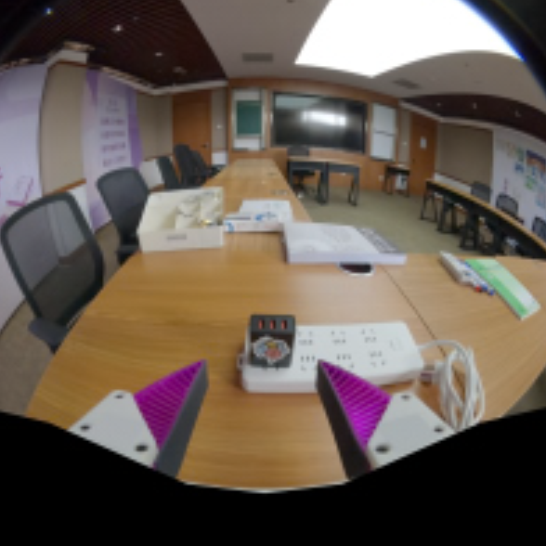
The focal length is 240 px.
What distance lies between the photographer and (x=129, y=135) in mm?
3284

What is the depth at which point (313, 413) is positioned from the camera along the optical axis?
22.3 centimetres

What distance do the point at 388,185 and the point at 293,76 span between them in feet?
11.799

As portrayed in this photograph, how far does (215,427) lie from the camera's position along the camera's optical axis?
204 millimetres

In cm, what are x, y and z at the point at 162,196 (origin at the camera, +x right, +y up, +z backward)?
(-30.6, 21.5, -61.0)

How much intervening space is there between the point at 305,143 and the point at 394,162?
2454mm

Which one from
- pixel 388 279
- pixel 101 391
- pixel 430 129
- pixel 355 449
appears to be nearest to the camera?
pixel 355 449

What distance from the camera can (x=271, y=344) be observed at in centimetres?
22.9

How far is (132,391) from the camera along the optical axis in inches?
8.90

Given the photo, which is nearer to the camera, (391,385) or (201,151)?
(391,385)

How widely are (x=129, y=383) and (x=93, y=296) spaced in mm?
920

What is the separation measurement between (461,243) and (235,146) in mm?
4908

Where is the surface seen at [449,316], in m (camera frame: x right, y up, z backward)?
(0.327, -0.079, -0.355)

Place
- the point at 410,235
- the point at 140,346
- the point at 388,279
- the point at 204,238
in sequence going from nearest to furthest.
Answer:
the point at 140,346
the point at 388,279
the point at 204,238
the point at 410,235

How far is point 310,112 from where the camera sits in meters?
4.627

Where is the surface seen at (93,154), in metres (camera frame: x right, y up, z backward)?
(-2.461, 1.640, -2.346)

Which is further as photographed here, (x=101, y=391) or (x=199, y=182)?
(x=199, y=182)

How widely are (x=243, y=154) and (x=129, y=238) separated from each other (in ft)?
15.343

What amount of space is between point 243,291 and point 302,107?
5645mm

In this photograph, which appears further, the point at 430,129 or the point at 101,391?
the point at 430,129

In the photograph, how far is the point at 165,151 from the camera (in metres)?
4.887

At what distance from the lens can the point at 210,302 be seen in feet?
1.277

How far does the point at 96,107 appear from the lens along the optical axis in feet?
6.719
